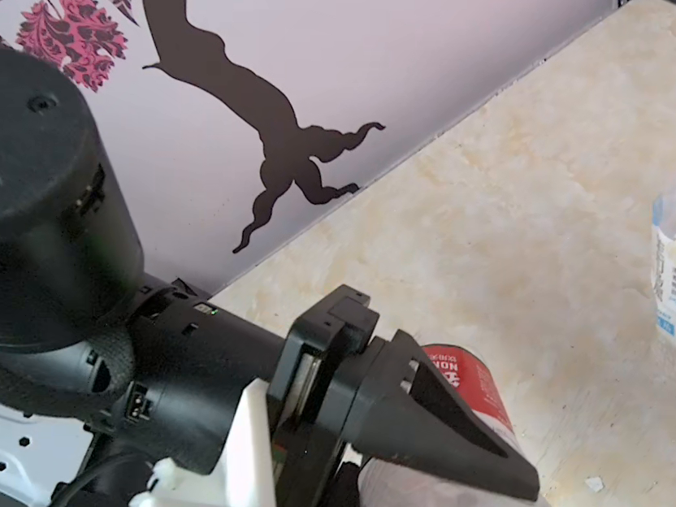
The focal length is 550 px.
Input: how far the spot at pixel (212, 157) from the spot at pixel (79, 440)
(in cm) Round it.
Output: Roughly 38 cm.
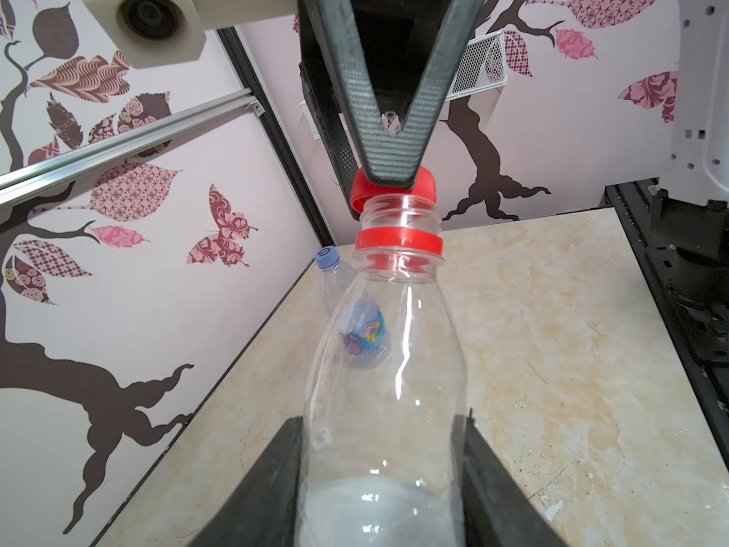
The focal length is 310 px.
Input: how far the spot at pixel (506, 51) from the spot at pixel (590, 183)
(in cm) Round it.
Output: Roughly 31 cm.
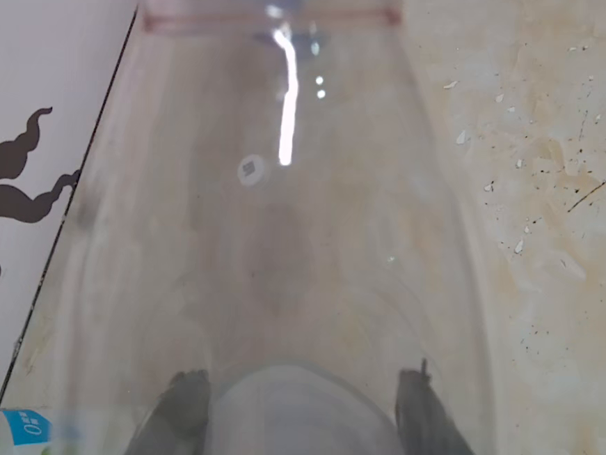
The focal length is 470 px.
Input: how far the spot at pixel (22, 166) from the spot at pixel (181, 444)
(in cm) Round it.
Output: Roughly 60 cm.
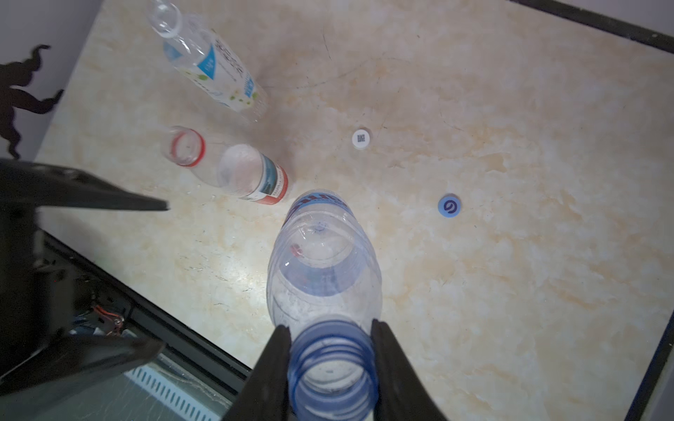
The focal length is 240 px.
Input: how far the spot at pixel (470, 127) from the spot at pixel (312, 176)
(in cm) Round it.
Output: Roughly 27 cm.
